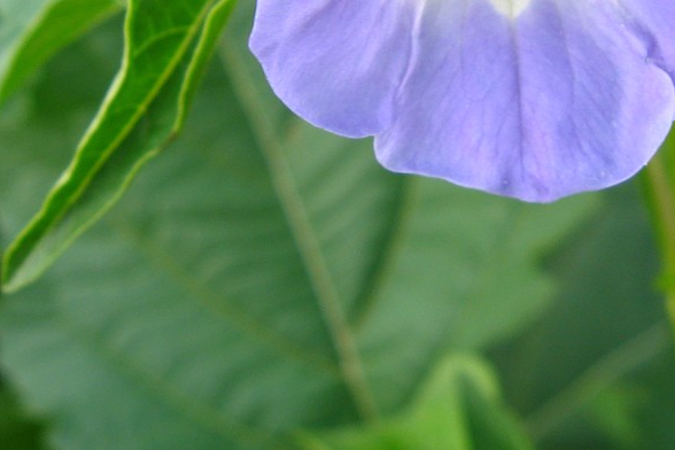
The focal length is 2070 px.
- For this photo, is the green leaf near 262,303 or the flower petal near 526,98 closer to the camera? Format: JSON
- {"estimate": "flower petal"}
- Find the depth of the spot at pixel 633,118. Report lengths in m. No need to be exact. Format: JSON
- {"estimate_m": 0.12}
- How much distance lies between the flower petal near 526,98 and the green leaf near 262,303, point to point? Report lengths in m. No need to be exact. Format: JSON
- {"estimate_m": 0.07}
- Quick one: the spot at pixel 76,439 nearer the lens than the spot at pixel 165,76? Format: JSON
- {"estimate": false}
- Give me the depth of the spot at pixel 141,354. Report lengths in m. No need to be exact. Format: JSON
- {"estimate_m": 0.19}
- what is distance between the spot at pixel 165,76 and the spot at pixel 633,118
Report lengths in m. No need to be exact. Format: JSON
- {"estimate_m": 0.03}
